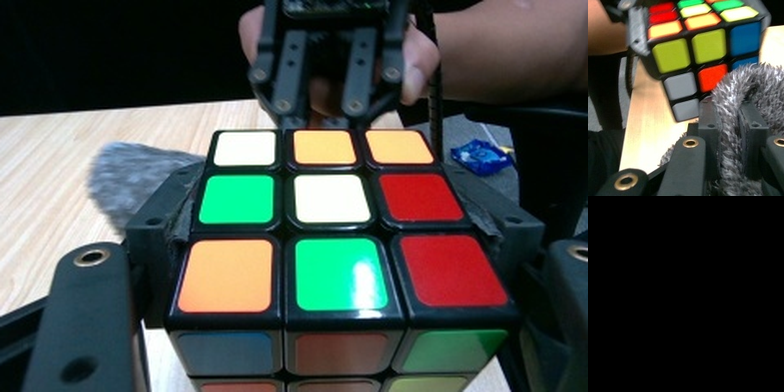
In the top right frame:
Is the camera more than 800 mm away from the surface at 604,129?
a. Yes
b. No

b.

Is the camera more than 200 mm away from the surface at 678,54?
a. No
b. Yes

a.

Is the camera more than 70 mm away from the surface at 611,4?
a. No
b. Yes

b.

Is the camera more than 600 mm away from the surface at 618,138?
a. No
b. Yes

a.

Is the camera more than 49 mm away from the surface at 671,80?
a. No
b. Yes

b.

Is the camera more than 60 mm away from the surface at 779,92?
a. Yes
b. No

a.

